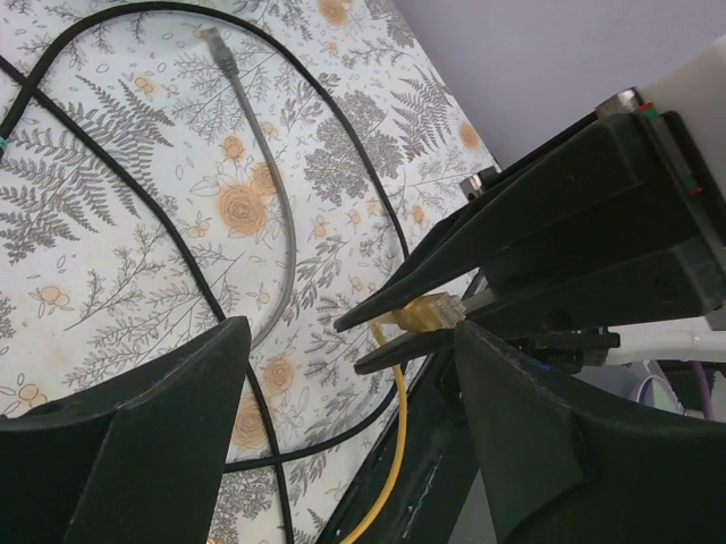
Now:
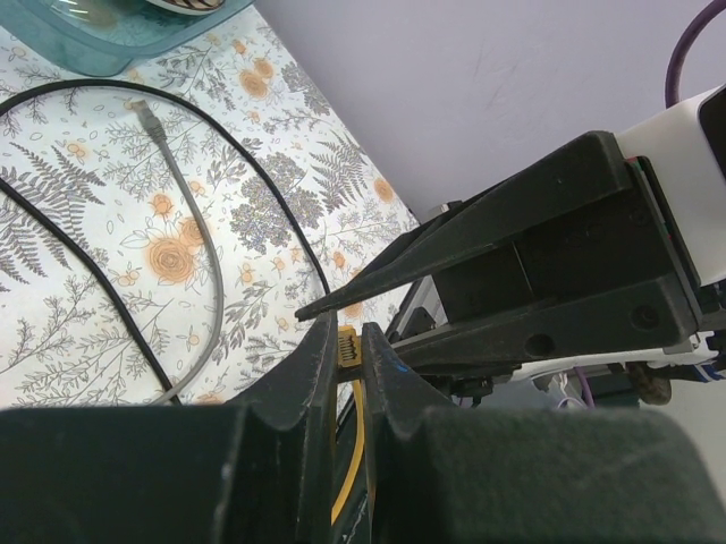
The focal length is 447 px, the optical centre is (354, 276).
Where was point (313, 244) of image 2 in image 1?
[391, 196]
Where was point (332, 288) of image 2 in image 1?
[410, 246]
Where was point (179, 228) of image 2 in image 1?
[251, 174]
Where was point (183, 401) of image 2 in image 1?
[252, 363]
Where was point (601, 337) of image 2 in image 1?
moved
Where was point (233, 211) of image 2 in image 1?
[307, 157]
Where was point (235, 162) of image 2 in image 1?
[311, 101]
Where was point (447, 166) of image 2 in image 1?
[545, 109]
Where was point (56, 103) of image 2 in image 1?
[122, 30]
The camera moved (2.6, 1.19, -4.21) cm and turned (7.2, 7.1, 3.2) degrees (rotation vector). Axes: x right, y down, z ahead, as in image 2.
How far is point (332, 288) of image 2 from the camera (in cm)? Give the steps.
In image 1: (410, 246)
Lens distortion: small
Without the rotation = (410, 246) rotated by (-7.2, -7.1, -3.2) degrees = (354, 301)
Shift in x = 354 − 332 = 22 px
Pixels from centre = 354 − 354 = 0 px
Depth = (focal length × move right − pixels from centre × move ahead) / shift = (447 × 2.6 − 0 × (-4.21)) / 22 = (1162.2 − 0) / 22 = 1162.2 / 22 = 52.8 cm
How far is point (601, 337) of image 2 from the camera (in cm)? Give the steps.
In image 1: it moved, so can't triangulate
Depth ≈ 14.5 cm
